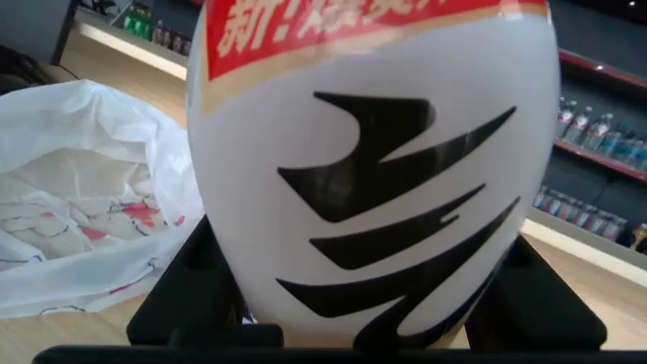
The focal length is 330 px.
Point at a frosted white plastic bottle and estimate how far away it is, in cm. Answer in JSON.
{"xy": [374, 102], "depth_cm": 5.0}
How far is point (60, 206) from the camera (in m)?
0.374
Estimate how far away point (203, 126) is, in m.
0.061
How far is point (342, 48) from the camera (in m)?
0.049
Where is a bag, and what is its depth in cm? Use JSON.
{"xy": [102, 211], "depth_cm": 39.8}
